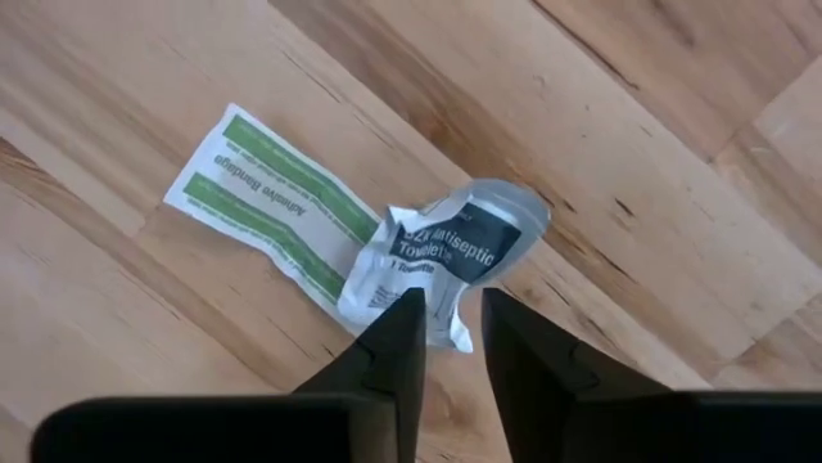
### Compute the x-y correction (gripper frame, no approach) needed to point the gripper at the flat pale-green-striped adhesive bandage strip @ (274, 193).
left 5.5 cm and up 2.2 cm

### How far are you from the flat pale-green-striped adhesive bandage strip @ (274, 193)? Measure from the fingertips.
about 6.5 cm

